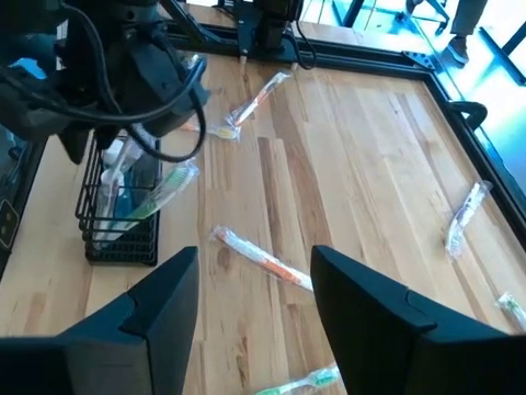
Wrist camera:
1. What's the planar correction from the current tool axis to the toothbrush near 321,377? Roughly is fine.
Right: 9 cm, down: 26 cm.
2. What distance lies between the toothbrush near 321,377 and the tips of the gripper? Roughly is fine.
33 cm.
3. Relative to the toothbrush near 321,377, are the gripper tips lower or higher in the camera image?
Higher.
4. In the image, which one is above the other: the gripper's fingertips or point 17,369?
The gripper's fingertips.
